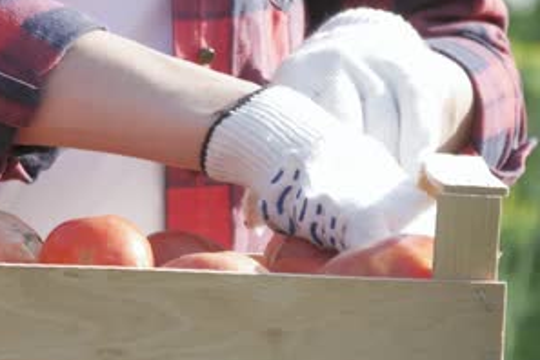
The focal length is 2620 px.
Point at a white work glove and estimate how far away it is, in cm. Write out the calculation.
Location: (315, 173)
Edge pixels: (215, 124), (433, 231)
Size in the image = sqrt((433 - 215)**2 + (231 - 124)**2) = 243 px
Actual size ~ 13.5 cm
Distance = focal length * actual size / size in the image = 2620 * 13.5 / 243 = 145.6 cm
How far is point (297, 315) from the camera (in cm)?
132.9
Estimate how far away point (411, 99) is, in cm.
164.0
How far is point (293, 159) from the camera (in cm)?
144.8
